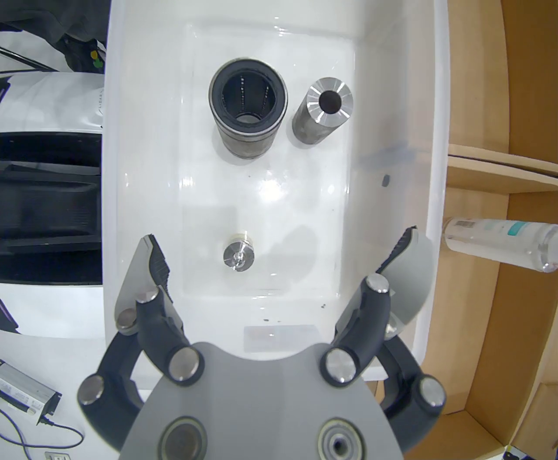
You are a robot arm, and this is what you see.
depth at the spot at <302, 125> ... 7in
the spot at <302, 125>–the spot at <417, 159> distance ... 4in
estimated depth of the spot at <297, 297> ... 9in
